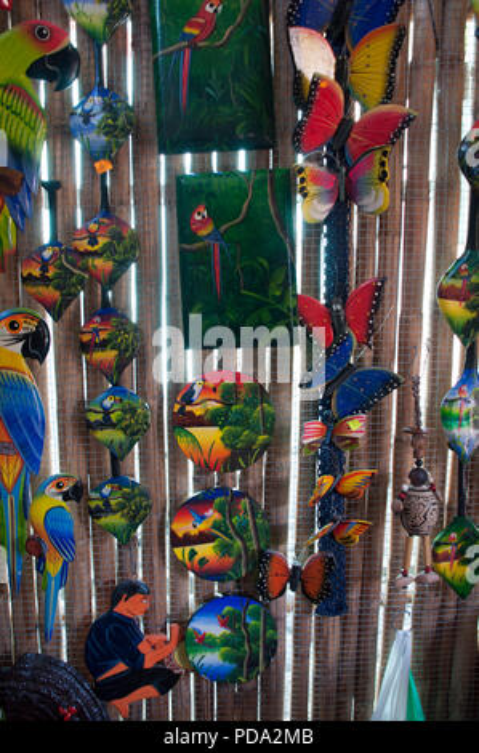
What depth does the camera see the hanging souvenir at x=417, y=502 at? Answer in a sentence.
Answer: In camera coordinates, the hanging souvenir at x=417, y=502 has a depth of 1.38 metres.
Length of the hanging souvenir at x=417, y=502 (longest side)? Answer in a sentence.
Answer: The object referred to as the hanging souvenir at x=417, y=502 is roughly 0.34 metres long.
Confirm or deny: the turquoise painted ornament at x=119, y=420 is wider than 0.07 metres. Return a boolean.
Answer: true
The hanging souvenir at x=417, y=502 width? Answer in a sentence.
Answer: The estimated width of the hanging souvenir at x=417, y=502 is 0.08 metres.
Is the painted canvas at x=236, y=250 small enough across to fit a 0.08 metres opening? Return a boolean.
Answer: false
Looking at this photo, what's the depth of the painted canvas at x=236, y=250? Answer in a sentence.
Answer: From the viewpoint of this photo, the painted canvas at x=236, y=250 is 1.39 metres away.
